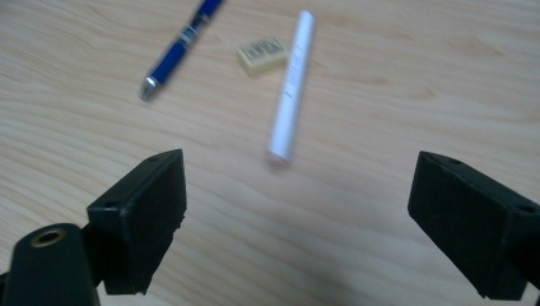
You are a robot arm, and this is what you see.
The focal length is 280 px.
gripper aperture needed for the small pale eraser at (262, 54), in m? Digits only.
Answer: 0.034
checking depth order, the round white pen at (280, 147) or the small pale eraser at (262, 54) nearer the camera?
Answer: round white pen
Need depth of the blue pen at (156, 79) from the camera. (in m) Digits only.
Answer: 0.191
